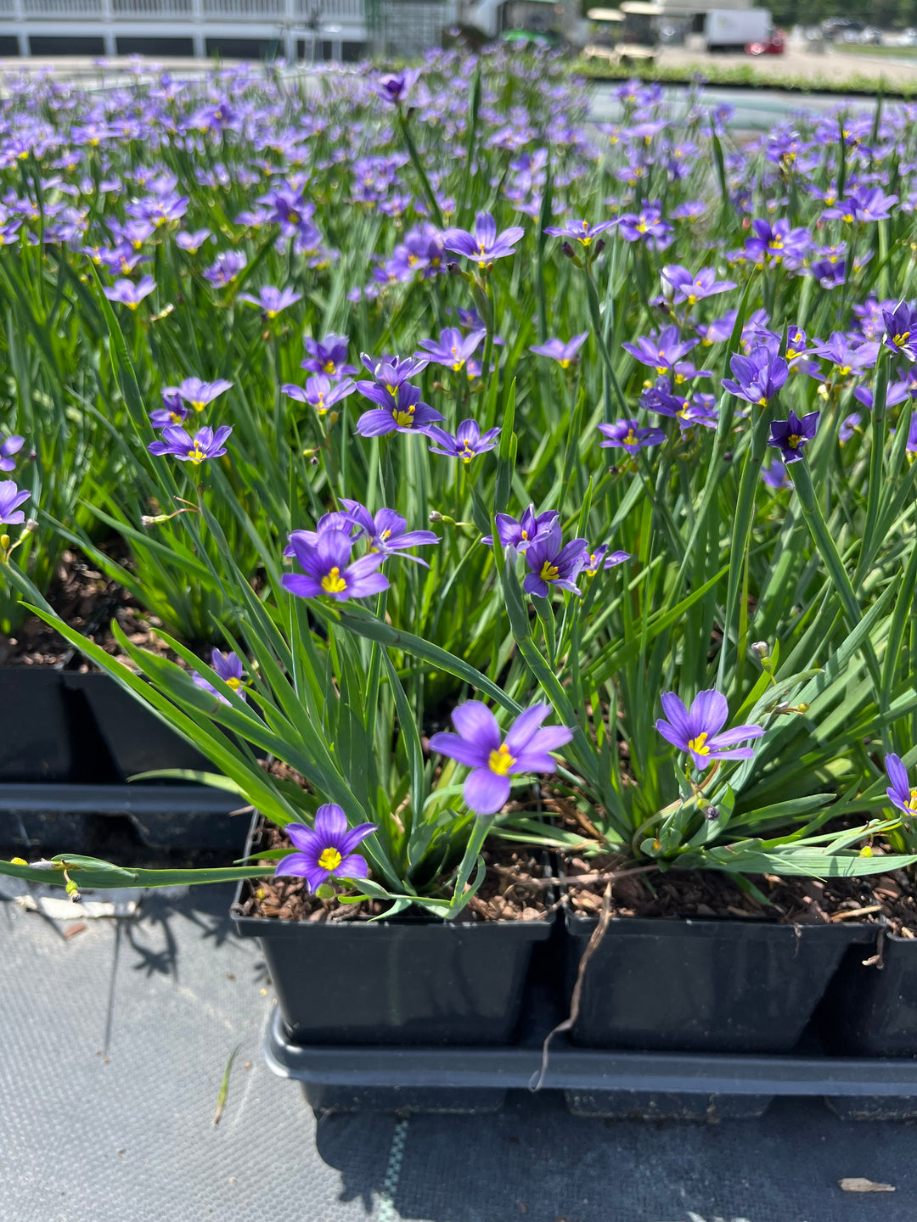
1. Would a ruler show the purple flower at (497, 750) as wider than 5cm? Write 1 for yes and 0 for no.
0
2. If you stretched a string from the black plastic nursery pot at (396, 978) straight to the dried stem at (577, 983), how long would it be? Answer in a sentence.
It's about 6.2cm.
